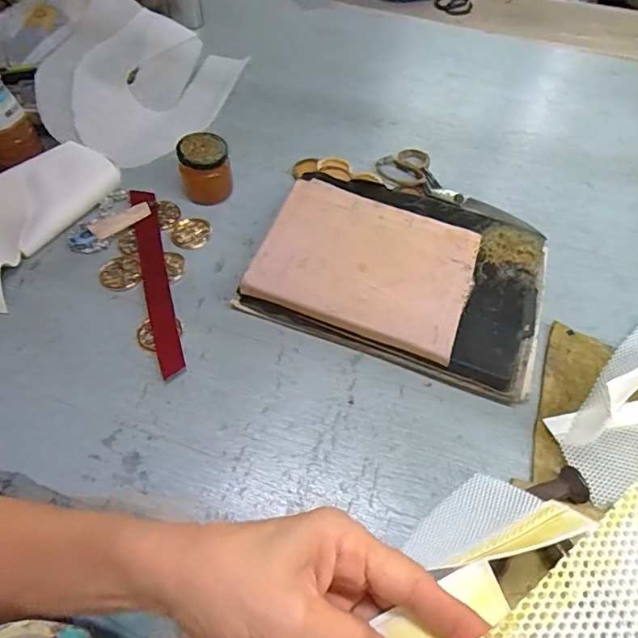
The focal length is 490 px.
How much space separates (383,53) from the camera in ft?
2.704

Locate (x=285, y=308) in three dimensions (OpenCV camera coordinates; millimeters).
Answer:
(-35, -11, 502)

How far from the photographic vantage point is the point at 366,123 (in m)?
0.728

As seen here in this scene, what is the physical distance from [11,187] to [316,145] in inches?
15.33

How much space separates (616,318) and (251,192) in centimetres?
46.0

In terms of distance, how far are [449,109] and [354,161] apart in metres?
0.191

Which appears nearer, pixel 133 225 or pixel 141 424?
pixel 141 424

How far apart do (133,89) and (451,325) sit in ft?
1.763

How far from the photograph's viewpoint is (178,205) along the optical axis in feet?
2.000

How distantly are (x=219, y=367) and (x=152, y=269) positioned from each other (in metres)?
0.149

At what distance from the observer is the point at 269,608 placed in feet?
0.705

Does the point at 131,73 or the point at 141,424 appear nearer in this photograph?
the point at 141,424

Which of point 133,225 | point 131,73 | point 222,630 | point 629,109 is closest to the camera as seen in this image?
point 222,630

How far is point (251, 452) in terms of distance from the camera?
0.449m

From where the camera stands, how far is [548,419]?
464mm

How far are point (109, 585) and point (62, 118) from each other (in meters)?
0.601

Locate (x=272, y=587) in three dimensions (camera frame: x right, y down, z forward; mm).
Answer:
(-20, 119, 220)

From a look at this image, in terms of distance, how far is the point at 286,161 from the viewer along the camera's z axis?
677 mm

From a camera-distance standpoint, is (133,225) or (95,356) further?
(133,225)

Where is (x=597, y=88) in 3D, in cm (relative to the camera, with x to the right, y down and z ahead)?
(46.2, -38.3, 79.7)

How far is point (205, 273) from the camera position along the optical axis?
554 mm

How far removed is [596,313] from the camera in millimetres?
546

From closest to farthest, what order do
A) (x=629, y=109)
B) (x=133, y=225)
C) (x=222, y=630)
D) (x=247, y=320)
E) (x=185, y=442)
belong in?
1. (x=222, y=630)
2. (x=185, y=442)
3. (x=247, y=320)
4. (x=133, y=225)
5. (x=629, y=109)
